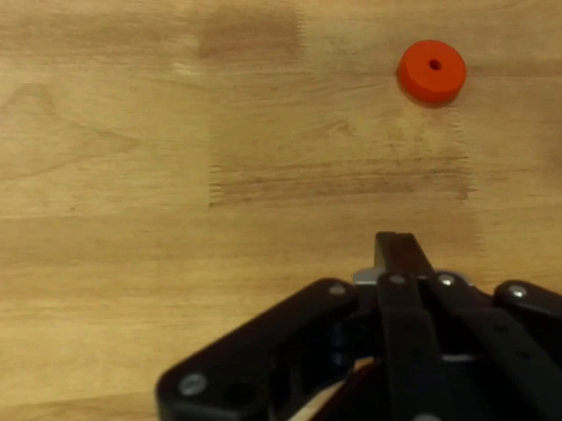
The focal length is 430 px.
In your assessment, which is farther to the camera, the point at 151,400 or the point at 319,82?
the point at 319,82

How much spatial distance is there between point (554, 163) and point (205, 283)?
0.194m

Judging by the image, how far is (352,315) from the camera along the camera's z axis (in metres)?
0.118

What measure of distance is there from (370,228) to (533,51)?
16.1 cm

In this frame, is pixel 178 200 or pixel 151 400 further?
pixel 178 200

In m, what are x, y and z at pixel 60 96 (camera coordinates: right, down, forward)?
(-0.107, -0.056, 0.220)

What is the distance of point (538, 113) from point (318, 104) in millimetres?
127

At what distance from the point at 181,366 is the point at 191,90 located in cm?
16.6

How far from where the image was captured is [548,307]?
10.6cm

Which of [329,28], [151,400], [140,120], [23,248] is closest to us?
[151,400]

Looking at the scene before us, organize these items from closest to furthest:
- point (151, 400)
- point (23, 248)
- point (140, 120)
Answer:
point (151, 400), point (23, 248), point (140, 120)

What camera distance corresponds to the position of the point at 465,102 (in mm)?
235

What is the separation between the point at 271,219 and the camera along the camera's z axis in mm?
204

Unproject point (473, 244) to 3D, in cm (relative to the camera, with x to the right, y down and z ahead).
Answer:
(9.5, 1.7, 20.5)

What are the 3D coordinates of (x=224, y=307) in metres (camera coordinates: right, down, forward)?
(-0.024, 0.042, 0.188)

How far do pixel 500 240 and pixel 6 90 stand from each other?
0.829ft

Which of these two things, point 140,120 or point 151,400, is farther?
point 140,120

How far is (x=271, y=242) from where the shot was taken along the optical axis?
0.655 feet

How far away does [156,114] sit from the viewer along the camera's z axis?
8.66 inches

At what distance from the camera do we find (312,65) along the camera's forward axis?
23.7 cm

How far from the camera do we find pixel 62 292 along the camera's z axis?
187 millimetres

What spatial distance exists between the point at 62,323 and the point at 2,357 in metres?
0.024

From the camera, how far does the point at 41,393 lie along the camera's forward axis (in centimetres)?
17.4
